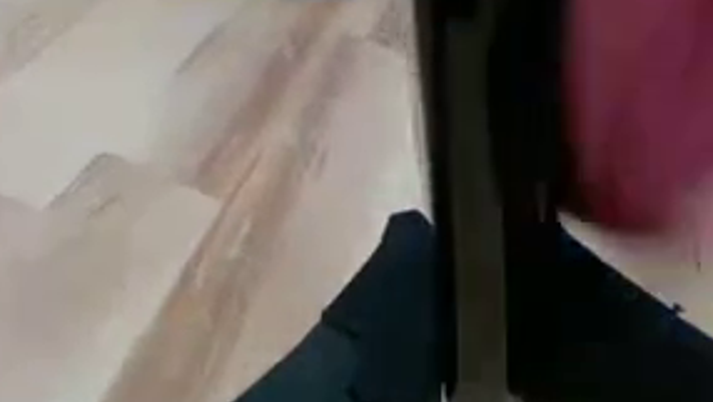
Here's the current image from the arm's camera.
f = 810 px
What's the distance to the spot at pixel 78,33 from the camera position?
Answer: 31.4 centimeters
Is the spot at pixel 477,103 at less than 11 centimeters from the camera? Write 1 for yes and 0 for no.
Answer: 1
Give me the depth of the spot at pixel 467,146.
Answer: 7.5 centimeters
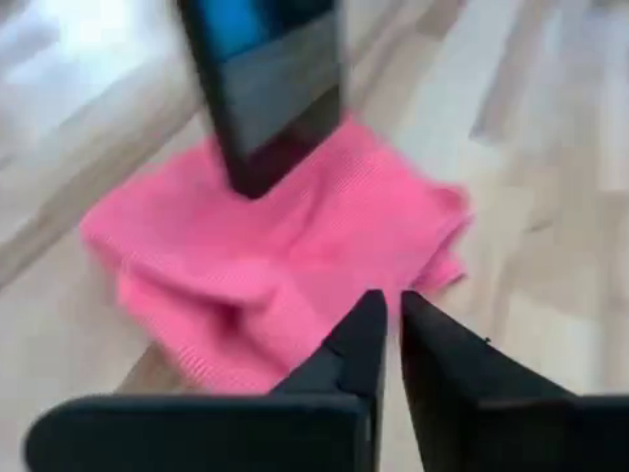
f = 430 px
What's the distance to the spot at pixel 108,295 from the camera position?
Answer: 19.5 centimeters
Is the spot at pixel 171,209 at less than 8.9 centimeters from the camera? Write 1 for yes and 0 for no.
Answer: 0
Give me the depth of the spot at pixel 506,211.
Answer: 24.2 centimeters
